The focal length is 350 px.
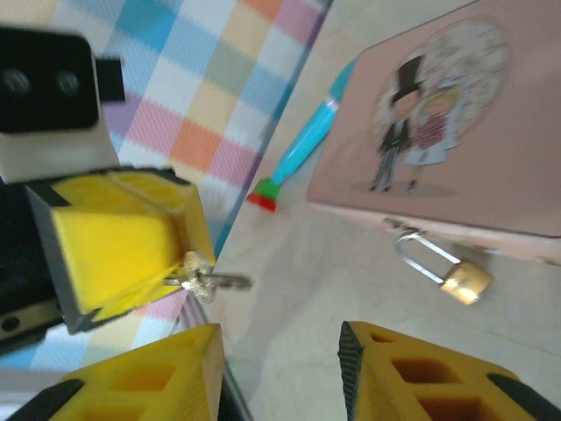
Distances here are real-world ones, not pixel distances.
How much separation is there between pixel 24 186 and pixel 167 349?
11.0 cm

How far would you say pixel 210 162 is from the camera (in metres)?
0.75

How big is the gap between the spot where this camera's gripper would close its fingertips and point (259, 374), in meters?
0.42

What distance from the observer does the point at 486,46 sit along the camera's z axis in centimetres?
23.5

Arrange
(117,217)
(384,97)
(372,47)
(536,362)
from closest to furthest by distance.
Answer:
1. (117,217)
2. (536,362)
3. (384,97)
4. (372,47)

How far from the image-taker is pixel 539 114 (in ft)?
0.62

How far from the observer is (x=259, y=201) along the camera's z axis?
0.59 meters

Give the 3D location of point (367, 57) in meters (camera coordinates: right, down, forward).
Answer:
(0.095, -0.160, 0.355)

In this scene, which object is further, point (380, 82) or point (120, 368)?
point (380, 82)

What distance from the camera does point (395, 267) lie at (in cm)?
34.3

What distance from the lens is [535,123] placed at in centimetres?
19.1

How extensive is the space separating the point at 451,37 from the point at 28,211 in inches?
11.89

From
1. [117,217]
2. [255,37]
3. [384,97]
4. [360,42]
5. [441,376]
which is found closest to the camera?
[441,376]

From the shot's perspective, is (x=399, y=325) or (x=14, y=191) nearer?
(x=14, y=191)

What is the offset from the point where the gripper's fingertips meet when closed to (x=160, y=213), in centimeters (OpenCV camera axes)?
(-3.6, -3.5, 1.0)

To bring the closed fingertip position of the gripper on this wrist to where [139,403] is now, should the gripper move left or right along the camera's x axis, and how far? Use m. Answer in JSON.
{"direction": "left", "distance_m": 0.025}

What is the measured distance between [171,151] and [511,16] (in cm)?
60.8

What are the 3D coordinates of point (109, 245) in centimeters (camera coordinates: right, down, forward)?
(-4.9, 1.0, 10.1)

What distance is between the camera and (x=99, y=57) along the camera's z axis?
0.15m

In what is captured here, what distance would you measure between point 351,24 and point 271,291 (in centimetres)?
47.0

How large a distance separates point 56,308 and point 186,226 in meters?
0.09

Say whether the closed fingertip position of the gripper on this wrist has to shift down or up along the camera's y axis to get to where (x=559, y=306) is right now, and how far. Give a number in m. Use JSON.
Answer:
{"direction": "down", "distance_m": 0.027}

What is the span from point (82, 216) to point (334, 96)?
0.43 m

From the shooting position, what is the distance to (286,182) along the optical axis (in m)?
0.59

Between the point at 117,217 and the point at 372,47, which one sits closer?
the point at 117,217

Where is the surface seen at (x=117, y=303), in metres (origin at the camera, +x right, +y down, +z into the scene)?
(-0.052, 0.030, 0.111)

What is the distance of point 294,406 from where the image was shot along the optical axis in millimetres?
390
